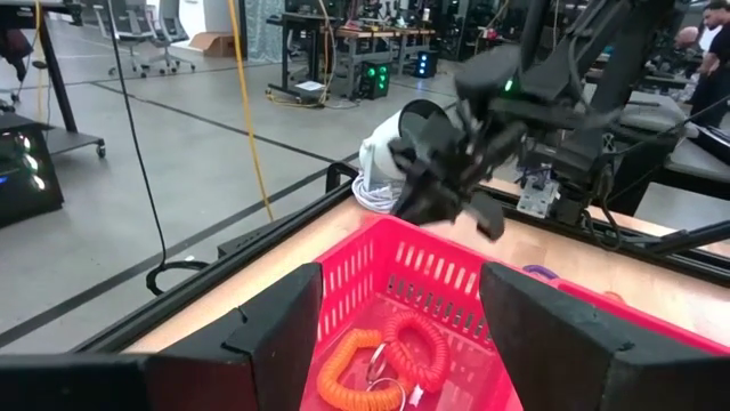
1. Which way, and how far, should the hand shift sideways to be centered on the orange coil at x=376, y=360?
Left 0.006 m.
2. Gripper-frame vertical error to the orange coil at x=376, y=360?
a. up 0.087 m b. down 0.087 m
b.
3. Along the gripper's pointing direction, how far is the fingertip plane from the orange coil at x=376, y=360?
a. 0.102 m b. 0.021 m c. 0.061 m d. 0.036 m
c.
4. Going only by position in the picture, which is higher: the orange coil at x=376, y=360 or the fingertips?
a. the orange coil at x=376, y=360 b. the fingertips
b.
